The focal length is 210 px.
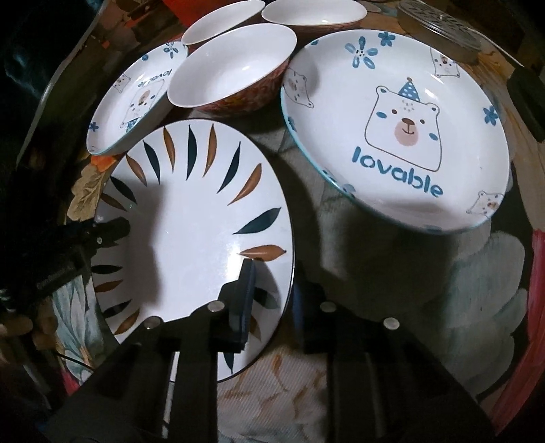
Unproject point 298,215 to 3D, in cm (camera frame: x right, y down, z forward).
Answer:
(2.0, -0.1, 14.0)

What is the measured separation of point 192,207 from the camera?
0.157 meters

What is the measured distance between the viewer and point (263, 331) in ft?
0.329

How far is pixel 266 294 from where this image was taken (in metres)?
0.109

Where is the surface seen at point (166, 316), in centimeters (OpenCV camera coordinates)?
(-8.2, 7.9, 14.0)

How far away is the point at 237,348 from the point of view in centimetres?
6.6

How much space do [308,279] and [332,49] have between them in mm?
188

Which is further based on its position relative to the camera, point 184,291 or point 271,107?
point 271,107

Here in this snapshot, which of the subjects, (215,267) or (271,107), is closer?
(215,267)

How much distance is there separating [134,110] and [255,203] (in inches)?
9.35

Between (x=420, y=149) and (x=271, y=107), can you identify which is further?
(x=271, y=107)

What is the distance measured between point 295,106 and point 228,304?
0.409 ft

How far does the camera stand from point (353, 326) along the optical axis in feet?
0.215

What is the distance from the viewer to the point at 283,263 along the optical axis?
108mm

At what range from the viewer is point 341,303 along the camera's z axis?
0.121 meters

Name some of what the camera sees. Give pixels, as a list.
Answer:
- glass lid (439,23)

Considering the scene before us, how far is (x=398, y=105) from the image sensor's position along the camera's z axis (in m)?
0.128

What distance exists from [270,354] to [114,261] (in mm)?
159
